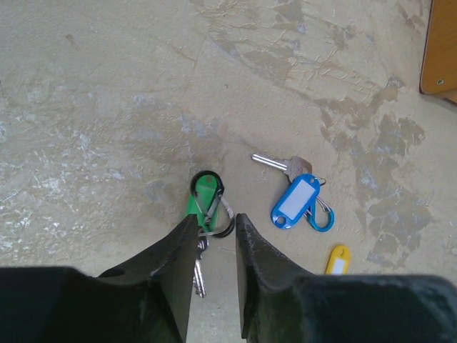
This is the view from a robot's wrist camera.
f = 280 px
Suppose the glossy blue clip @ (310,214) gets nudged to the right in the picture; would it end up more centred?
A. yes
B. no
B

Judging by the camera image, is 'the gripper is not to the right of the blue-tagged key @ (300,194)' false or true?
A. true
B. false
A

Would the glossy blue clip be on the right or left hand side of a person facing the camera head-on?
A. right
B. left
B

